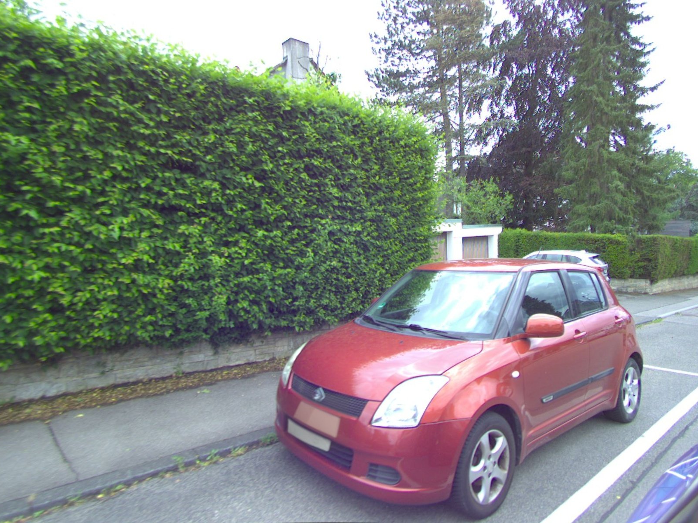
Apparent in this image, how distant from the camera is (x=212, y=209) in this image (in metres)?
4.69

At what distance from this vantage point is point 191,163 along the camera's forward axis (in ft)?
15.0

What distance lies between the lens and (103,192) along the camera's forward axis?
12.9 ft

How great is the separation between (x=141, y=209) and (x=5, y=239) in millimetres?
1095

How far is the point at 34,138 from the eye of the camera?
11.4ft

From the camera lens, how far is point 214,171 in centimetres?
461

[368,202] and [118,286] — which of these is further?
[368,202]

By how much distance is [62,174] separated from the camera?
3698mm

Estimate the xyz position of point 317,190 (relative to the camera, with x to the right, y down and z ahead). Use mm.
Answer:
(-405, -872, 5513)

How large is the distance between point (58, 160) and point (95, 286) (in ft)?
3.66

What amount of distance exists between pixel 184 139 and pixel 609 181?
19698mm

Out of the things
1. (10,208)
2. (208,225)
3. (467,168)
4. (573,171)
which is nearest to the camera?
(10,208)

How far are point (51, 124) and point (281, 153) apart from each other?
2.32m

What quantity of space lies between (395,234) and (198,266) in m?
3.10

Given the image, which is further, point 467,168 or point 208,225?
point 467,168

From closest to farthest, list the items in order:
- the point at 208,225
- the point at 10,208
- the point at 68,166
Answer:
1. the point at 10,208
2. the point at 68,166
3. the point at 208,225

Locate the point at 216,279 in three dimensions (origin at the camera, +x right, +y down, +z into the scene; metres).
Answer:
(-1.45, 0.19, 4.66)

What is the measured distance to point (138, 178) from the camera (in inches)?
162

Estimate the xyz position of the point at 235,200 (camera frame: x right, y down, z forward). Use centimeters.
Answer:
(-128, -66, 482)

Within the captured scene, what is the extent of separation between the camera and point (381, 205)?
6319 millimetres

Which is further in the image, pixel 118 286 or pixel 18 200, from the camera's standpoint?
pixel 118 286

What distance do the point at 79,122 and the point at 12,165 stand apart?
2.04ft

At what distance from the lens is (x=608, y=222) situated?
62.2ft
